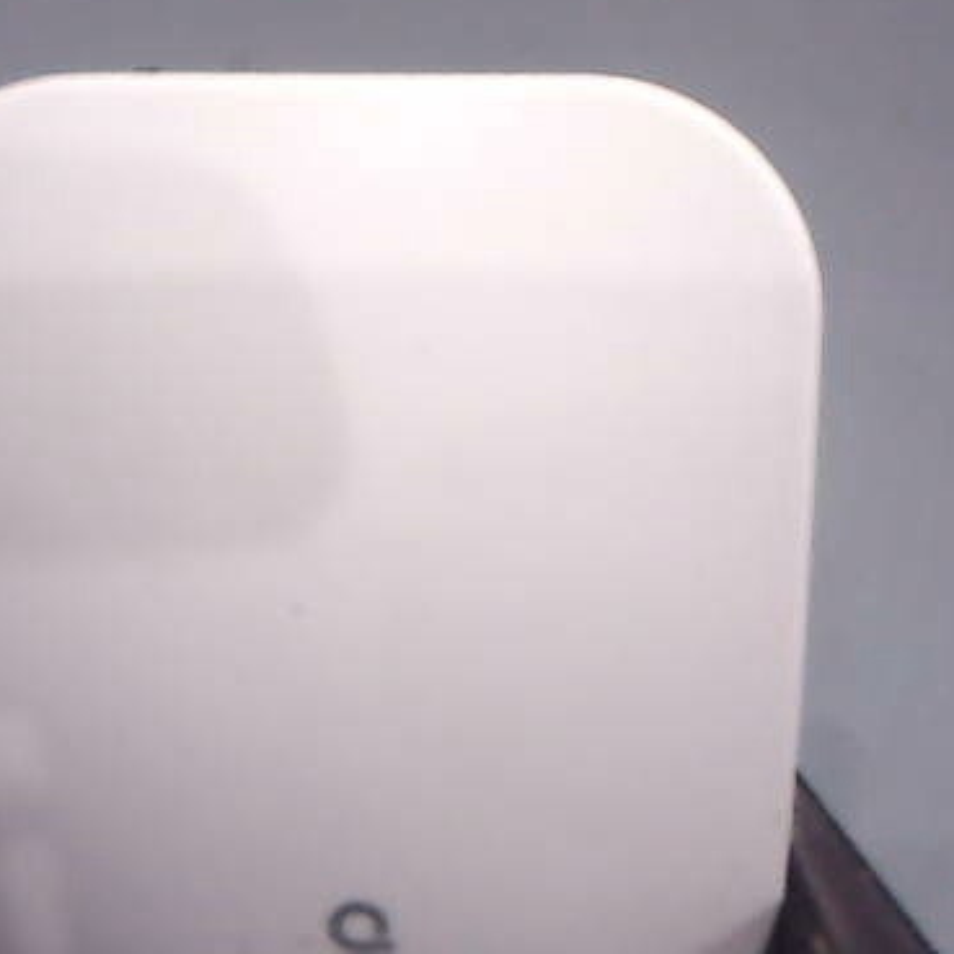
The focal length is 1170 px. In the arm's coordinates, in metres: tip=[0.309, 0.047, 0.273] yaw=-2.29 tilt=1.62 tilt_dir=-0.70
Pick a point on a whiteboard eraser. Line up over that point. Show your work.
Whiteboard eraser: pixel (342, 518)
Where the gripper would land: (388, 787)
Gap right in the picture ≈ -0.010 m
Gap up in the picture ≈ -0.005 m, after correcting for the viewing angle (in raw pixels, the point is above the landing spot)
Picture right, in the arm's axes = (cos(yaw), sin(yaw)) = (cos(-2.29), sin(-2.29)) = (-0.659, -0.752)
Picture up, in the arm's axes = (-sin(yaw), cos(yaw)) = (0.752, -0.659)
Move = gap right · picture right + gap up · picture up = -0.010 · (-0.659, -0.752) + (-0.005) · (0.752, -0.659) = (0.003, 0.011) m
Target = tip + move = (0.309, 0.047) + (0.003, 0.011) = (0.312, 0.058) m
Length of the move = √(0.003² + 0.011²) = 0.011 m
Lined up to begin with (within 0.02 m)? 0.011 < 0.02, so yes
